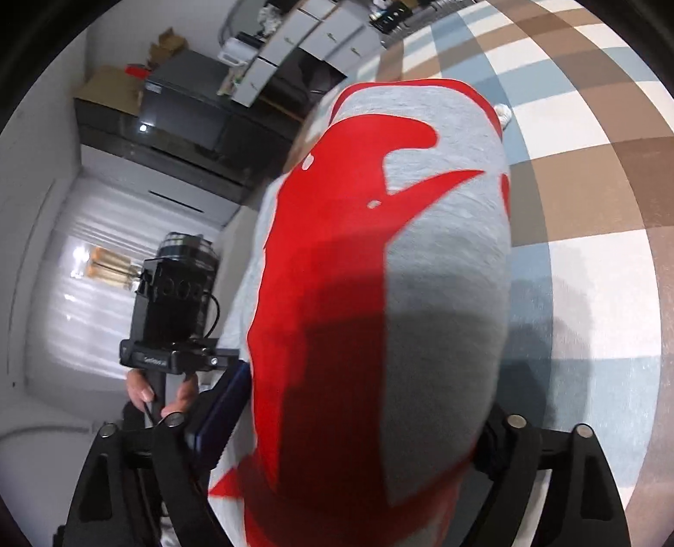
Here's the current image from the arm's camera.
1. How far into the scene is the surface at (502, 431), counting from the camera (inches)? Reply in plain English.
The distance from the camera to the surface at (502, 431) is 2.5 inches.
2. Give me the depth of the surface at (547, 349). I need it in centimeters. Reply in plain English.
Along the camera's viewing axis, the surface at (547, 349) is 9.2 centimeters out.
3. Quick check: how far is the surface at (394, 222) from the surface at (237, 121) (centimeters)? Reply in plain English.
The vector from the surface at (394, 222) to the surface at (237, 121) has a length of 182.8 centimeters.
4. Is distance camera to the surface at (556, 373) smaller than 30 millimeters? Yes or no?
No.
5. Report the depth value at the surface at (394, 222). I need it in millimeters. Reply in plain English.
Along the camera's viewing axis, the surface at (394, 222) is 80 millimeters out.
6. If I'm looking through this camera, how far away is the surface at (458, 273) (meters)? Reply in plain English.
The range from the camera to the surface at (458, 273) is 0.071 meters.
